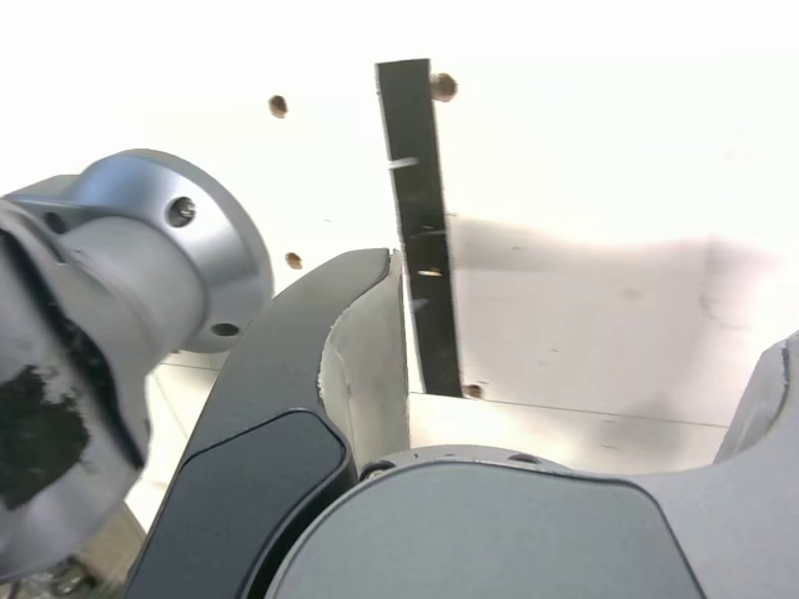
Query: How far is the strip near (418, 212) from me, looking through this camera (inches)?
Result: It's roughly 7.6 in from the lens.
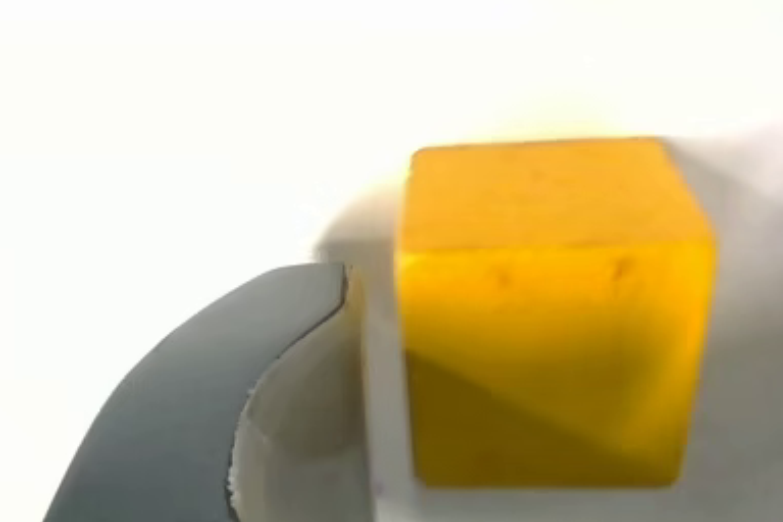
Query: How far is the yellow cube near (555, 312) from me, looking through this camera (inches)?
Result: It's roughly 3.9 in from the lens.
